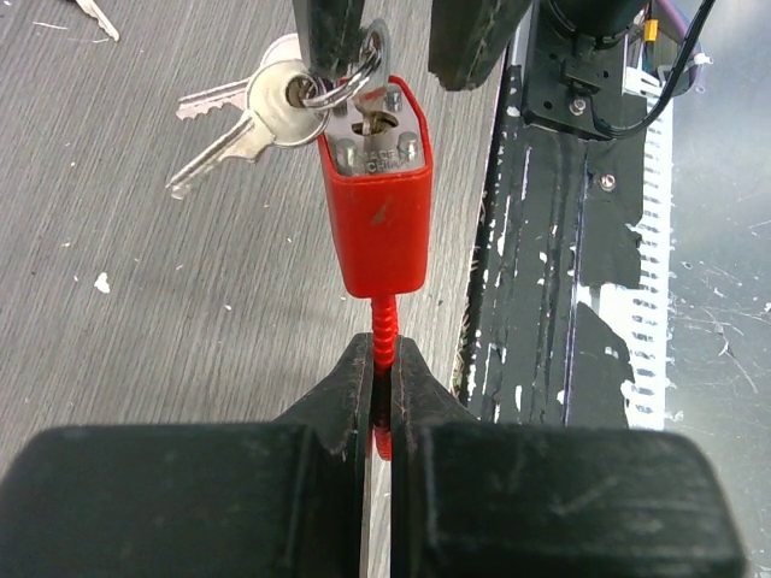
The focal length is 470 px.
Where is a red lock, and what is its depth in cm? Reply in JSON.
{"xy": [378, 175], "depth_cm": 7.5}
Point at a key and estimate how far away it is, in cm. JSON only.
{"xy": [277, 123], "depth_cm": 8.4}
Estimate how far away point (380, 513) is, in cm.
24.1
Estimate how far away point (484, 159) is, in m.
0.303
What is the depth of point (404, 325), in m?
0.266
